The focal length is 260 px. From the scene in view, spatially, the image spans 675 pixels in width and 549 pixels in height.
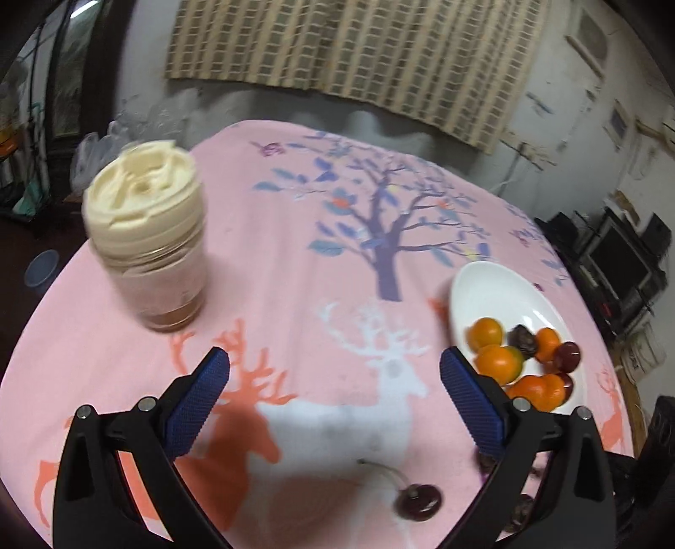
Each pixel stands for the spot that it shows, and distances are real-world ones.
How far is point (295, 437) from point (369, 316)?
5.05 inches

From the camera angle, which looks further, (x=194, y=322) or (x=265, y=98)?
(x=265, y=98)

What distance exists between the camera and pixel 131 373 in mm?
137

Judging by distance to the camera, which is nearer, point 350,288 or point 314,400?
point 314,400

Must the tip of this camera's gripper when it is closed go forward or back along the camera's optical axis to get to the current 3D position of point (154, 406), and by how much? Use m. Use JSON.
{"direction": "back", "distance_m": 0.071}

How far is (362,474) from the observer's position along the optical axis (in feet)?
0.453

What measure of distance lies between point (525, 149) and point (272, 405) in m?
1.419

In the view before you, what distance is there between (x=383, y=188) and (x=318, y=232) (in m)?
0.201

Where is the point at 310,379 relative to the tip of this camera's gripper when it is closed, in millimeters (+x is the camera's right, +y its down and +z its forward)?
(-17, 40, 50)

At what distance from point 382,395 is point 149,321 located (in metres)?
0.188

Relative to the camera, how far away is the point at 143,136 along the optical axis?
0.778 meters

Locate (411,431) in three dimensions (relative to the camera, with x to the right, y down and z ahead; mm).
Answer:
(59, 118, 169)

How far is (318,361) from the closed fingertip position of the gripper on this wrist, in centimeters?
7.0

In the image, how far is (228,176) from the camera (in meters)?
0.335

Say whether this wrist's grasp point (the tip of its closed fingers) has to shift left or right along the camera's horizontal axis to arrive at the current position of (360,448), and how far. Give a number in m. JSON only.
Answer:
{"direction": "right", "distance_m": 0.019}

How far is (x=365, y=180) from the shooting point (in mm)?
441

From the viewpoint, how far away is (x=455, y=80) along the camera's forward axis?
27.94 inches

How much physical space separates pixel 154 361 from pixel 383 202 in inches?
14.89

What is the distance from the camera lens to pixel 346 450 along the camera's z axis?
0.149m

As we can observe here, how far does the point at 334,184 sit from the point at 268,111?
30.72 inches

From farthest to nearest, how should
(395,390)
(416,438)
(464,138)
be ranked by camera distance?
(464,138) > (395,390) > (416,438)

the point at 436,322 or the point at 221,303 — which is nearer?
the point at 221,303

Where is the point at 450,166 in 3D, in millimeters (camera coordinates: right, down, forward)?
(533, -509, 1024)

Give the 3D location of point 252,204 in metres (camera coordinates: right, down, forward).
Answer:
(-0.101, -0.091, 0.304)

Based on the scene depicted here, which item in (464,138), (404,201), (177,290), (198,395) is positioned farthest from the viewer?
(464,138)

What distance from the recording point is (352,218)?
34.5cm

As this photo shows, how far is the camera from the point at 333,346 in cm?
20.6
